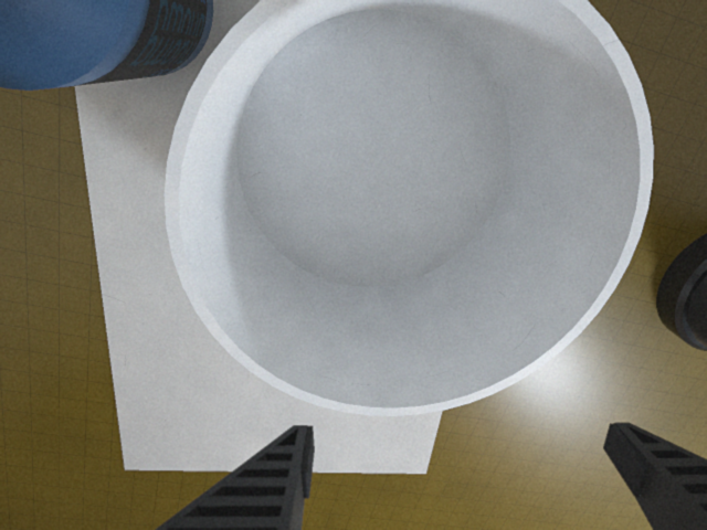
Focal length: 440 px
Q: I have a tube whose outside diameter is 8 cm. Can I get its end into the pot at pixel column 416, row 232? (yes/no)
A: yes
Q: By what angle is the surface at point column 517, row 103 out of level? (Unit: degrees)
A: 87 deg
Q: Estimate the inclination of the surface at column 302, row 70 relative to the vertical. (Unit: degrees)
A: 90 deg
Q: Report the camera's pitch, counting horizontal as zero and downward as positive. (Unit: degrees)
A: 65 deg
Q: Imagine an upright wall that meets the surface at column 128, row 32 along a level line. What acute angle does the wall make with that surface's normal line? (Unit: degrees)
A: 90 deg
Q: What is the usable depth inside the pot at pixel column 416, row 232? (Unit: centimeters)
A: 10 cm
